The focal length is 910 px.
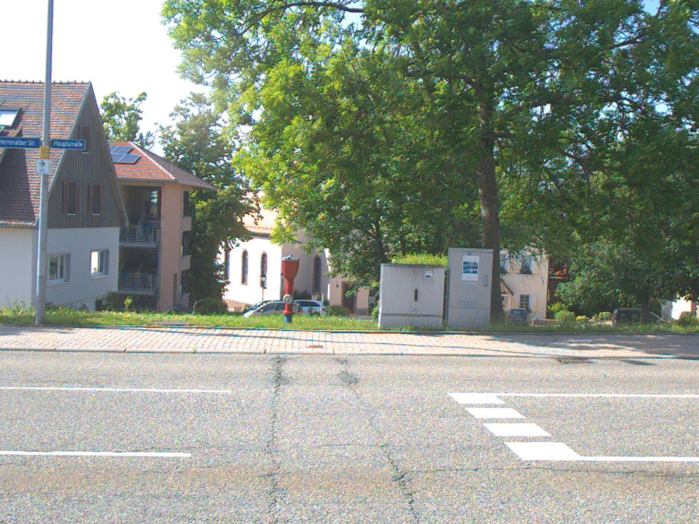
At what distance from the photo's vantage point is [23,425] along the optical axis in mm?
7789

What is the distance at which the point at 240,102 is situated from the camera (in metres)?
20.0

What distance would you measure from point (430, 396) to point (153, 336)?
6196 mm

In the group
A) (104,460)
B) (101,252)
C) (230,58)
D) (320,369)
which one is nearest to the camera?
(104,460)

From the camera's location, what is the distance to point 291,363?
12.1m

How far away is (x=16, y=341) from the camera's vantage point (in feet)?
45.2

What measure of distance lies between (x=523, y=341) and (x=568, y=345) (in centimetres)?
79

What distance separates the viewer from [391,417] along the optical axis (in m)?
8.56

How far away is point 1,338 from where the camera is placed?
14080mm

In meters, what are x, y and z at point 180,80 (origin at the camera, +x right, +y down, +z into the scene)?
(-3.49, -3.57, 18.85)

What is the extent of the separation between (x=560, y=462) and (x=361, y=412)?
2.43 meters

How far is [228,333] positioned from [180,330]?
0.88 metres

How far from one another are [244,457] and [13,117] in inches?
1530

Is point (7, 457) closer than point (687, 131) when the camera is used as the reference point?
Yes

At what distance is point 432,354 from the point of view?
13438 millimetres

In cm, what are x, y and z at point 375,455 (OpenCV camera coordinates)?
(20, 143, 704)

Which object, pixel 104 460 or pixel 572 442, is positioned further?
pixel 572 442

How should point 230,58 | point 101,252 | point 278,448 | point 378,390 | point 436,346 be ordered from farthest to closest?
1. point 101,252
2. point 230,58
3. point 436,346
4. point 378,390
5. point 278,448

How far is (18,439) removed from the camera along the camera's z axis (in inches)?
285

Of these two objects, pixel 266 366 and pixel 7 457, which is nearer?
pixel 7 457

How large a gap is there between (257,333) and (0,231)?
2704 centimetres

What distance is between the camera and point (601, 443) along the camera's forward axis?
755 centimetres

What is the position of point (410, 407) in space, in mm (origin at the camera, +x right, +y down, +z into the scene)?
(601, 1380, 9028)
